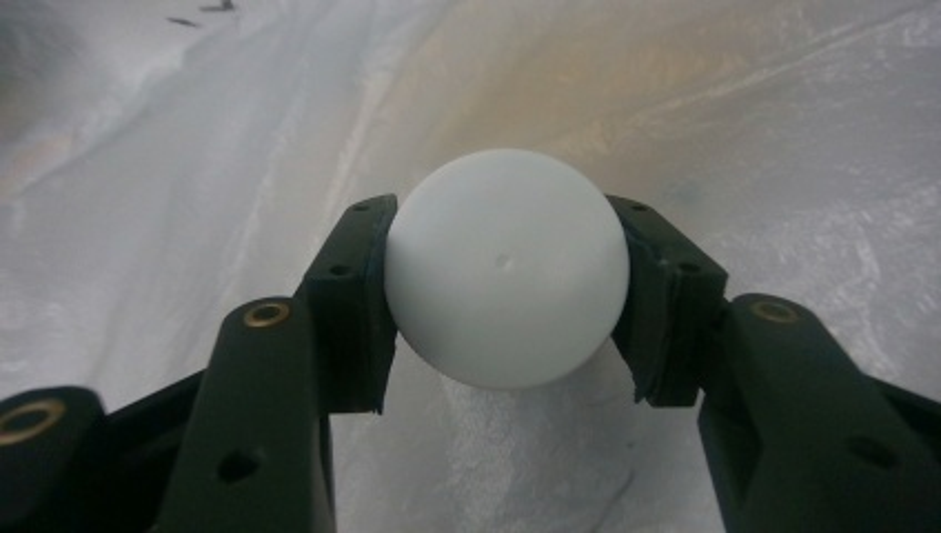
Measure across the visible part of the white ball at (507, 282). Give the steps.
Physical size ≈ 4.8 cm
Edge pixels: (507, 149), (507, 387)
Size in pixels = 387 - 149 = 238 px
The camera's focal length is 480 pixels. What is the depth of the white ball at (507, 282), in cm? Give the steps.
Distance = focal length · physical size / size in pixels = 480 · 4.8 / 238 = 9.7 cm
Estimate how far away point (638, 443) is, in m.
0.117
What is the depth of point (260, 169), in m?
0.196
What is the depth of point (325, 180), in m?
0.182
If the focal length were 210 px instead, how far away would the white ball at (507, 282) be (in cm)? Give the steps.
Distance = focal length · physical size / size in pixels = 210 · 4.8 / 238 = 4.2 cm
